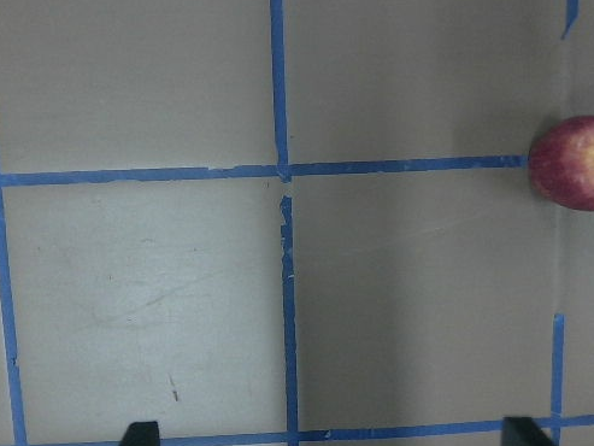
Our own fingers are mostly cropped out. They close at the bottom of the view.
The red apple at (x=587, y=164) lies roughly 0.351 metres from the fingertips.
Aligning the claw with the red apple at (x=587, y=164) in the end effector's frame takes 0.212 metres to the right and 0.077 metres up.
